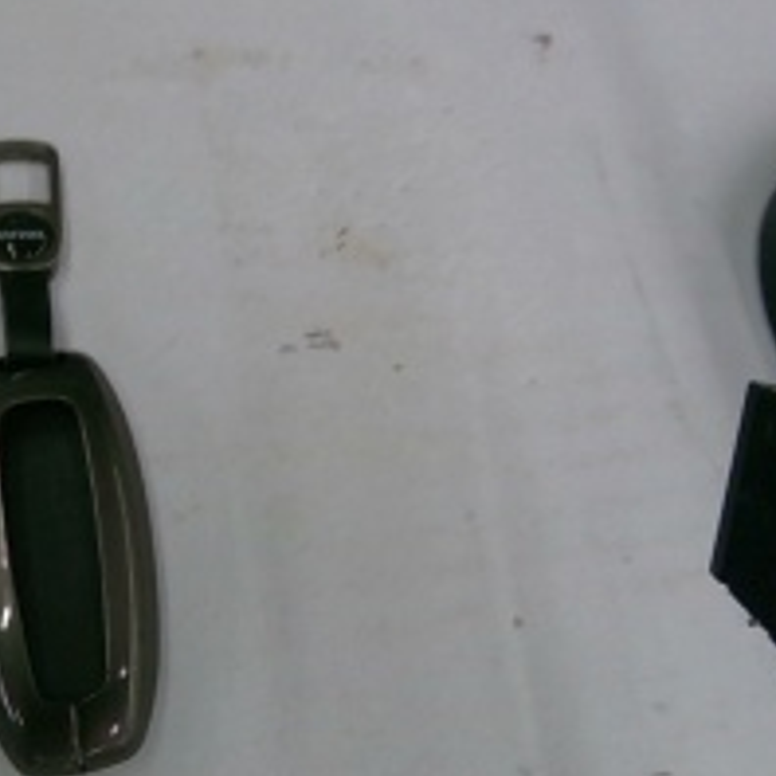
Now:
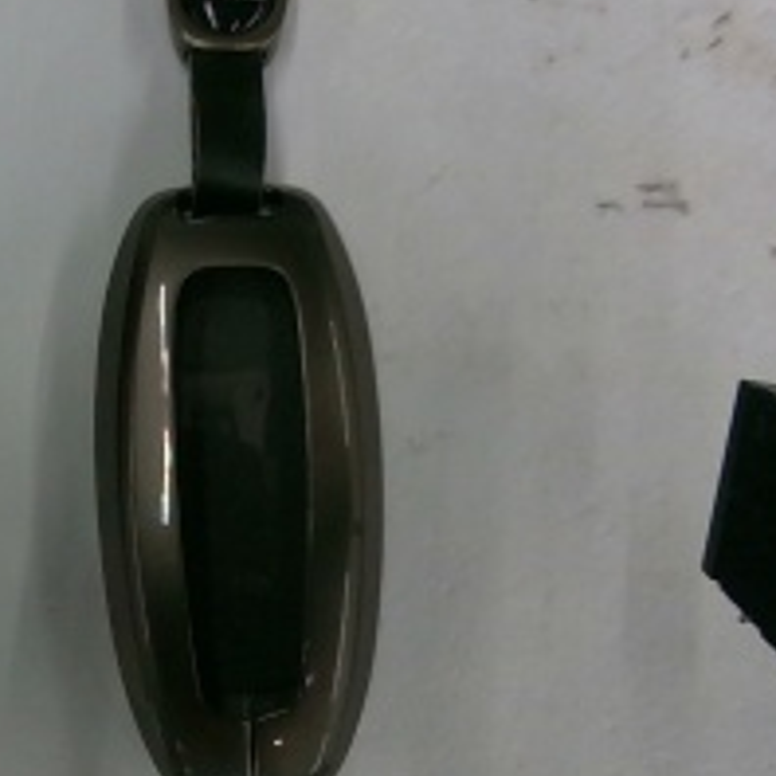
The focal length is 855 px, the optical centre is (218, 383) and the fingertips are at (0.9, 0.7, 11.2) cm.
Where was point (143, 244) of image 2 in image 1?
out of view
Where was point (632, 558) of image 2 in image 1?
[337, 575]
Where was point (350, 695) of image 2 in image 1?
[145, 681]
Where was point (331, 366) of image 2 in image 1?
[107, 459]
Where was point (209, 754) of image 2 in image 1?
[50, 740]
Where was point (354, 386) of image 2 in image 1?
[124, 472]
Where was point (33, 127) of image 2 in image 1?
out of view
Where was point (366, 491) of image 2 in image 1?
[140, 539]
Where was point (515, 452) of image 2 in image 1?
[247, 513]
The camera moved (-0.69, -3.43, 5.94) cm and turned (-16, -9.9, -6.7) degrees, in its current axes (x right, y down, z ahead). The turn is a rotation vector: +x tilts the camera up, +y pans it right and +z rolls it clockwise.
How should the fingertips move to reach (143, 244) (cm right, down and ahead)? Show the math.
Same point in image 1: out of view, so can't triangulate
Estimated depth ≈ 13.0 cm
Right of the camera = (x − centre x) × depth ÷ focal length = (143 − 218) × 13.0 ÷ 855 = -1.1 cm
Down from the camera = (y − centre y) × depth ÷ focal length = (244 − 383) × 13.0 ÷ 855 = -2.1 cm
From the fingertips = (right, down, depth) − fingertips = (-1.1, -2.1, 13.0) − (0.9, 0.7, 11.2) = (-2.0, -2.8, 1.8) cm
Is that point where the fingertips would close? no
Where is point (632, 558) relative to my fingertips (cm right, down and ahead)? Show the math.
Same point in image 1: (337, 575)
Lens distortion: small
Corrected for the turn = (337, 575) rotated by (16, 9.9, 6.7) degrees = (478, 357)
Disparity in y = 357 − 558 = -201 px
Pixels from centre = 357 − 383 = -26 px
Depth = (focal length × move down − pixels from centre × move ahead) ÷ disparity = (855 × (-3.43) − (-26) × 5.94) ÷ (-201) = (-2932.65 − (-154.44)) ÷ (-201) = -2778.21 ÷ (-201) = 13.8 cm
Right of the camera = (x − centre x) × depth ÷ focal length = (632 − 218) × 13.8 ÷ 855 = 6.7 cm
Down from the camera = (y − centre y) × depth ÷ focal length = (558 − 383) × 13.8 ÷ 855 = 2.8 cm
From the fingertips = (right, down, depth) − fingertips = (6.7, 2.8, 13.8) − (0.9, 0.7, 11.2) = (5.8, 2.1, 2.6) cm
Is that point where the fingertips would close? no
